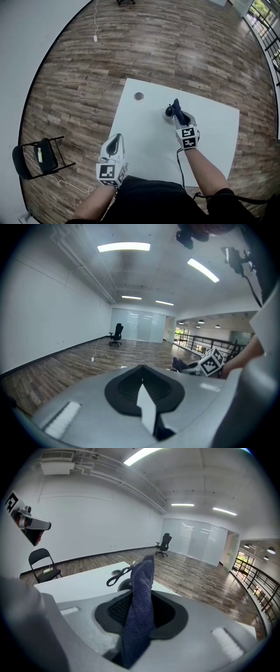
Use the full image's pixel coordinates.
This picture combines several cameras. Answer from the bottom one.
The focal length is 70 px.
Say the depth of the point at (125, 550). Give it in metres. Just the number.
3.08

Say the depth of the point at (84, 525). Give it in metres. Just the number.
1.59

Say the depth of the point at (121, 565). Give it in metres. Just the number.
0.40

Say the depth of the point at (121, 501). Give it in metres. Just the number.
2.07

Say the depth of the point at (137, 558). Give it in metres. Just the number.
2.46

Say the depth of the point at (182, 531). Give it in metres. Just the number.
3.44

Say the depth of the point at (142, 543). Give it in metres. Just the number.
3.71

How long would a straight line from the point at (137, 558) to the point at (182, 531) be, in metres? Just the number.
3.23

